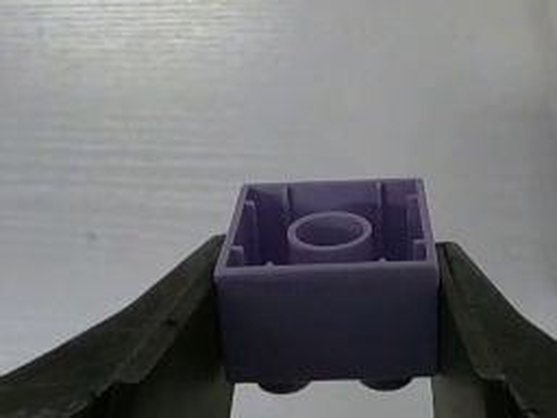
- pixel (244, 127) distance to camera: 30.6 centimeters
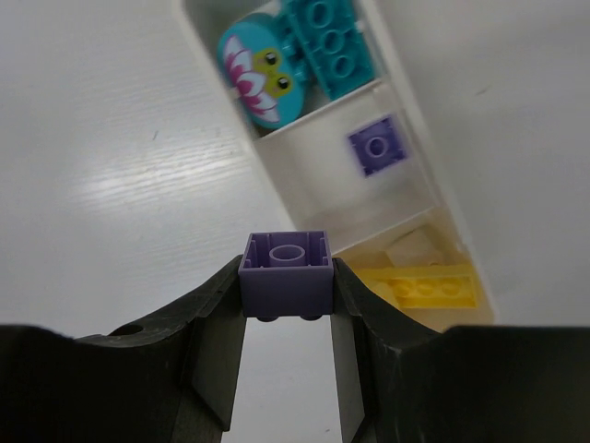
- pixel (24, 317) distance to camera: 30.4 centimeters
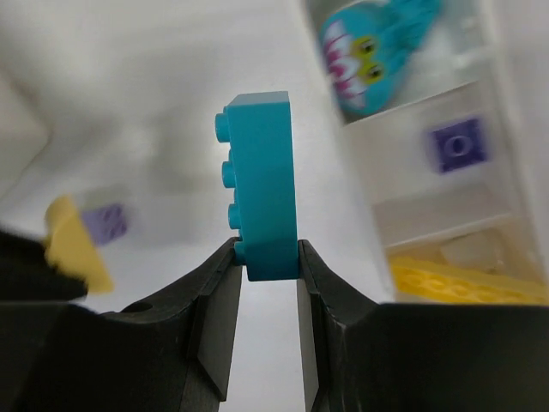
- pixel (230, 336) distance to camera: 11.1 centimeters
